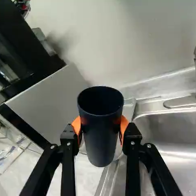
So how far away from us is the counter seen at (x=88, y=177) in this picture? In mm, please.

approx. 310 mm

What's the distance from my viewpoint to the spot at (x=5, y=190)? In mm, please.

approx. 445 mm

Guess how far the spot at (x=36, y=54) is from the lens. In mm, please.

approx. 407 mm

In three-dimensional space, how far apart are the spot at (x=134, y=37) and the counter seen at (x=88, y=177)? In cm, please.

approx. 55.0 cm

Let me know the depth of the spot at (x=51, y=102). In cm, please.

approx. 38.2 cm

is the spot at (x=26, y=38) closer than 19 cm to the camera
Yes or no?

no

